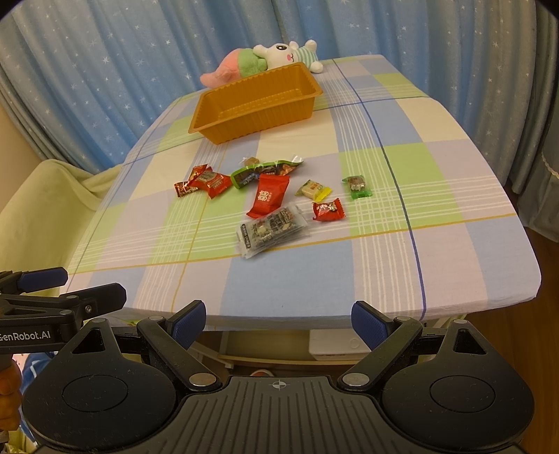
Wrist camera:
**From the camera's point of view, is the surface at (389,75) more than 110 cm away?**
No.

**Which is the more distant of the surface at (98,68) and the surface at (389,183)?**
The surface at (98,68).

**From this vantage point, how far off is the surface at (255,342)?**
86.0 cm.

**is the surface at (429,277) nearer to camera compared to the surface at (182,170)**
Yes.

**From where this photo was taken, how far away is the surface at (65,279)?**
20.0 cm.

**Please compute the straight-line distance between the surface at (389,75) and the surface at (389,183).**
44.8 cm.

